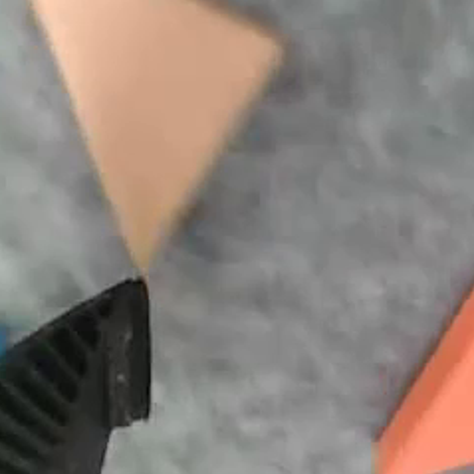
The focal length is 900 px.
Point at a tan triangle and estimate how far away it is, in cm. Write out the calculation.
Position in the image: (163, 68)
Opposite edges: (68, 88), (242, 20)
Apparent size = √((242 - 68)² + (88 - 20)²) = 187 px
Physical size ≈ 2.0 cm
Distance from the camera = focal length × physical size / apparent size = 900 × 2.0 / 187 = 9.6 cm
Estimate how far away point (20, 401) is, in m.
0.098
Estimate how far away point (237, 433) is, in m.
0.124
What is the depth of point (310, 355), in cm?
11.7
